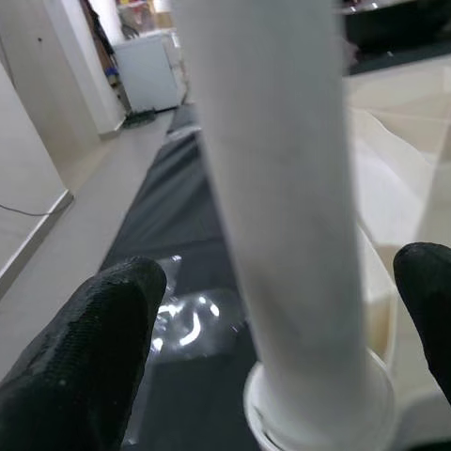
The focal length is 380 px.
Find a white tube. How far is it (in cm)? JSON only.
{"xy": [263, 63], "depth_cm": 8.3}
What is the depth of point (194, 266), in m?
0.298
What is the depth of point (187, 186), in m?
0.436
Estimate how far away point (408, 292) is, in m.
0.094
